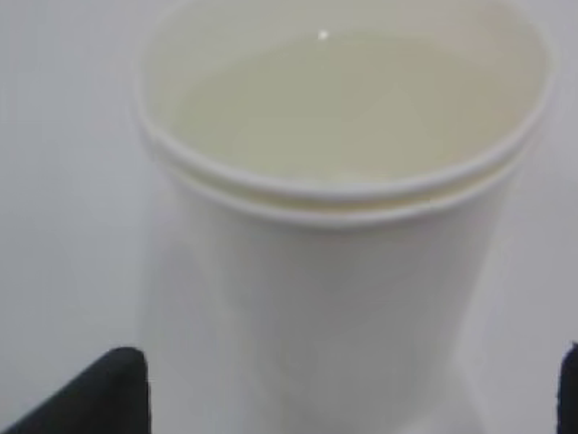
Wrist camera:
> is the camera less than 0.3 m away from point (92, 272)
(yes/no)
yes
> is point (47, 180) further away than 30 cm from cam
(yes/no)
no
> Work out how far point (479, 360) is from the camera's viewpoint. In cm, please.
15.4 cm from the camera.
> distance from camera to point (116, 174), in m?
Estimated at 0.207 m.
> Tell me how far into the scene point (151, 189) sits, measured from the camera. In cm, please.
About 20.1 cm.
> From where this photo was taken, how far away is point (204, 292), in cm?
About 17.3 cm from the camera.
